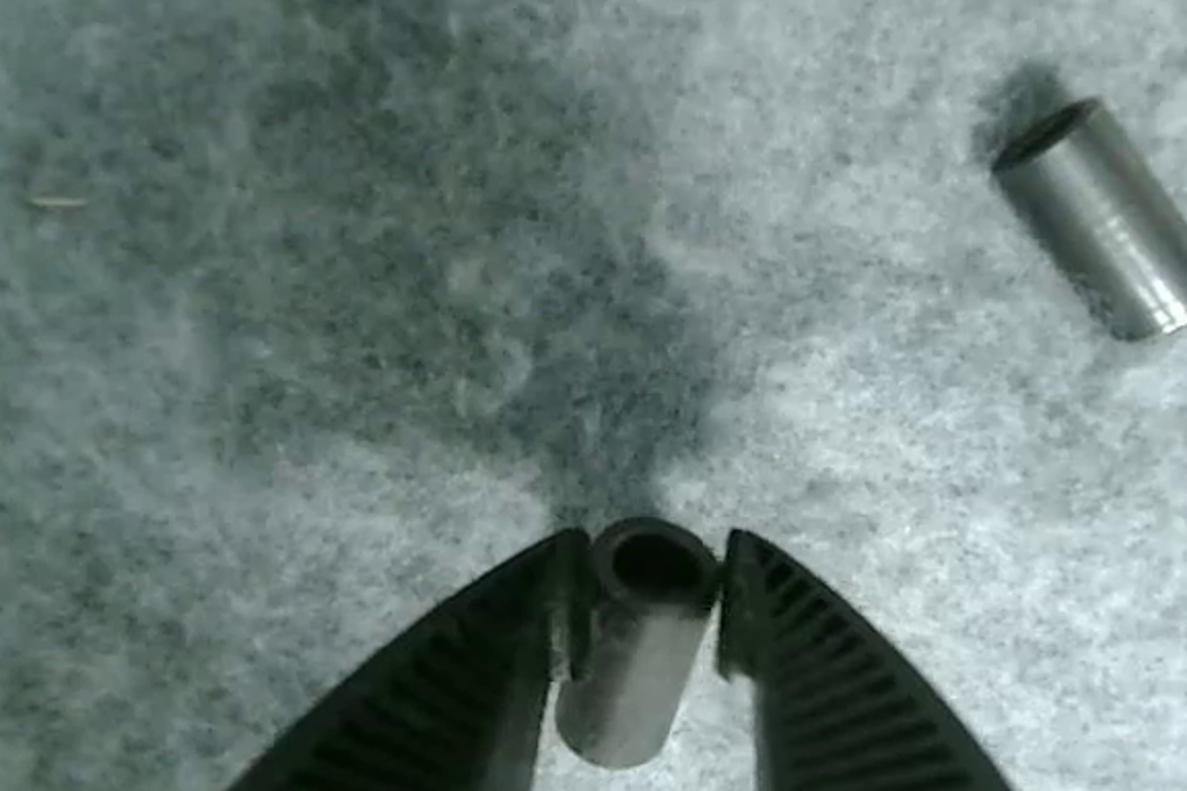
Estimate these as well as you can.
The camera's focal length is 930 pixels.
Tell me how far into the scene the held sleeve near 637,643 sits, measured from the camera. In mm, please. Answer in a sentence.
Along the camera's viewing axis, the held sleeve near 637,643 is 119 mm out.
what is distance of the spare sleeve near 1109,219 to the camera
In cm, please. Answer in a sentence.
In this image, the depth of the spare sleeve near 1109,219 is roughly 13.5 cm.
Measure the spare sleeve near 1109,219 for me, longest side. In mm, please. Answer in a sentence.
The estimate for the length of the spare sleeve near 1109,219 is 37 mm.
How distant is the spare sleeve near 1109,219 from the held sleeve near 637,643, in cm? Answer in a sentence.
As the crow flies, the held sleeve near 637,643 to the spare sleeve near 1109,219 is 9.0 cm.
